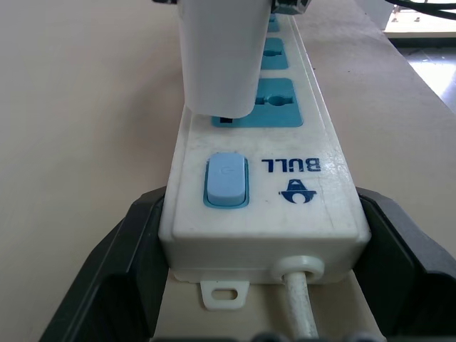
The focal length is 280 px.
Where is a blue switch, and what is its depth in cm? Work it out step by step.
Position in the image: (226, 178)
Edges: (205, 179), (246, 179)
Size in the image = 246 − 205 = 41 px
Actual size ≈ 1.2 cm
Depth = focal length × actual size ÷ size in the image = 280 × 1.2 ÷ 41 = 8.2 cm
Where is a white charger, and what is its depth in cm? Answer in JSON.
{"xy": [217, 57], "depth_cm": 7.6}
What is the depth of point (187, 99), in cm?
9.4
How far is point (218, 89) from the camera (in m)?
0.087
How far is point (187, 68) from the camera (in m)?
0.084
